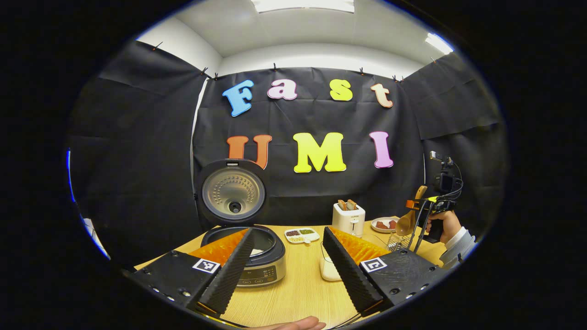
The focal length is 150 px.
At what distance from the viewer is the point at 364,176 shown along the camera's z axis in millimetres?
921

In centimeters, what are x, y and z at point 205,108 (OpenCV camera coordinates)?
(-73.0, -55.7, 97.3)

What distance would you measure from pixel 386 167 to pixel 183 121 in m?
1.554

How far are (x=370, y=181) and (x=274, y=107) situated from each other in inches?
36.29

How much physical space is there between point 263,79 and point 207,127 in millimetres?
644

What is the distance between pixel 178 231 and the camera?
69.7 cm

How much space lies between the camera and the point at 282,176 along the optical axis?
95.3cm

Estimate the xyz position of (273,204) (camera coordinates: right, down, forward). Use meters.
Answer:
(-0.128, 0.276, 0.926)

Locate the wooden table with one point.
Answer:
[302, 284]

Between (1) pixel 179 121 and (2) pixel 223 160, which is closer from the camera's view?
(2) pixel 223 160

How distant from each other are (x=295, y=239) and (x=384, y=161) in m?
0.845

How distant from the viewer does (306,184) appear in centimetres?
94.1

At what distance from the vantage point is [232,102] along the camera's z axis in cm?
99.8

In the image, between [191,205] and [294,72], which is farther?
[294,72]

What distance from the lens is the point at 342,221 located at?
573 millimetres

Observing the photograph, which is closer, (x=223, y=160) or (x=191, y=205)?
(x=223, y=160)

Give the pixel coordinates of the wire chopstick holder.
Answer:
[397, 240]

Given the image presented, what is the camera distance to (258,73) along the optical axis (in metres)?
1.014

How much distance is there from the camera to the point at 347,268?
0.068m
